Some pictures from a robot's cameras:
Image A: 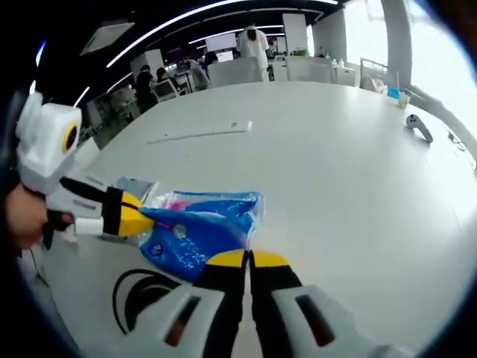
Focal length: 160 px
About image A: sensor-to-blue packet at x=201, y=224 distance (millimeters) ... 146
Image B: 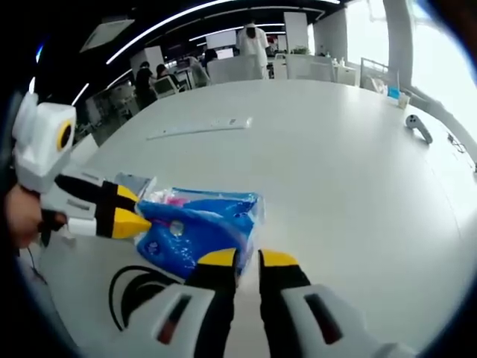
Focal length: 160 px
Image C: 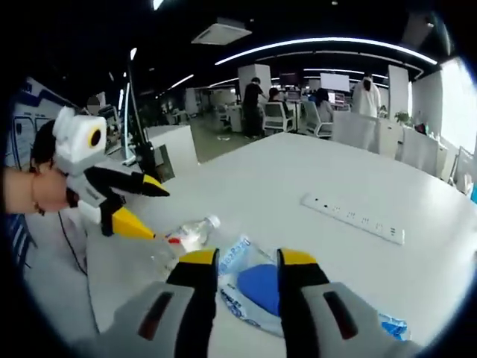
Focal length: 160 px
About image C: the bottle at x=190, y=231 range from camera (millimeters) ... 262
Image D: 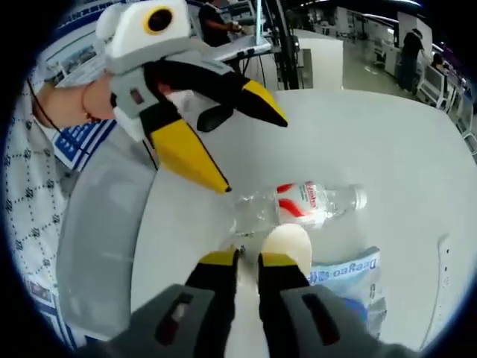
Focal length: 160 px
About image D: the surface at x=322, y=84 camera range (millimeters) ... 1409
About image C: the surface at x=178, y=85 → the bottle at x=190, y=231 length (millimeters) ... 5910
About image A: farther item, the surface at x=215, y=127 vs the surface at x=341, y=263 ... surface at x=215, y=127
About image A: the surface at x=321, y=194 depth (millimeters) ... 178
